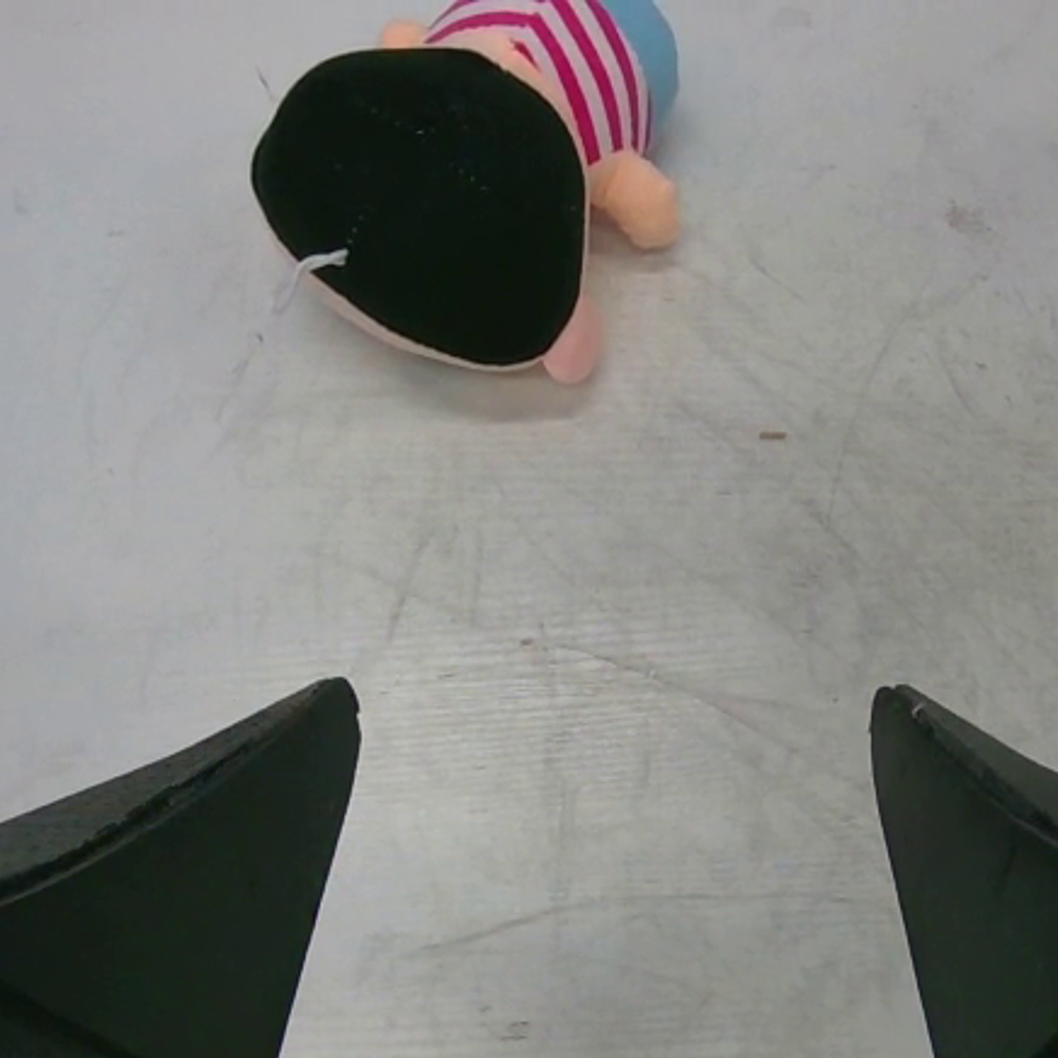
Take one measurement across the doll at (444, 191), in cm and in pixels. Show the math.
True span: about 14.6 cm
Edges: (256, 191), (675, 191)
Span in pixels = 675 - 256 = 419 px
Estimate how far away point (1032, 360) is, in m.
0.38
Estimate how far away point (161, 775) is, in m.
0.10
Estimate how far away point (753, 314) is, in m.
0.38
